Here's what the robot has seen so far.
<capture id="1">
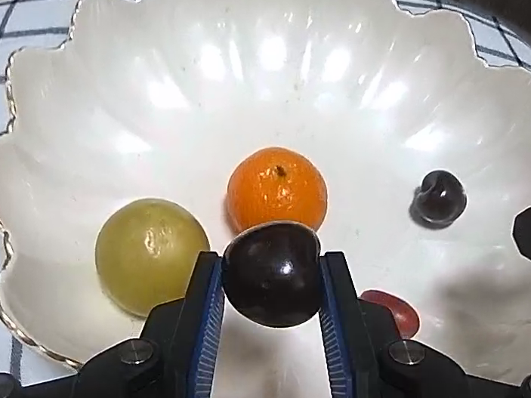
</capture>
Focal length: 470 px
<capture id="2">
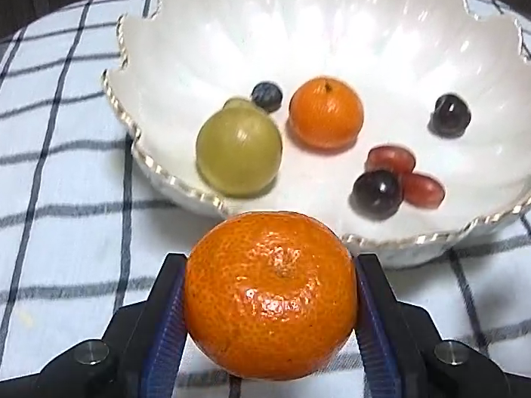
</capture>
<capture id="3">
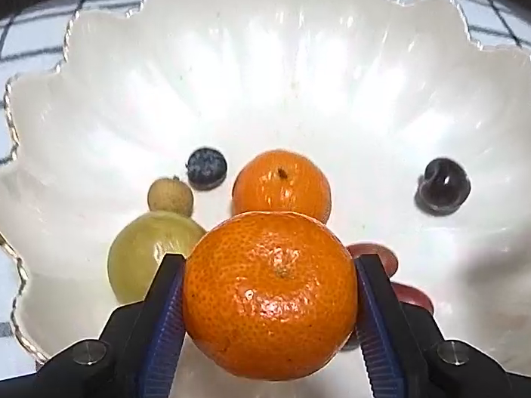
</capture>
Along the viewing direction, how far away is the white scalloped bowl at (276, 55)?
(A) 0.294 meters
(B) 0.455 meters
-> A
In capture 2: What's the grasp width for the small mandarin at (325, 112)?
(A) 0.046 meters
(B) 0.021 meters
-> A
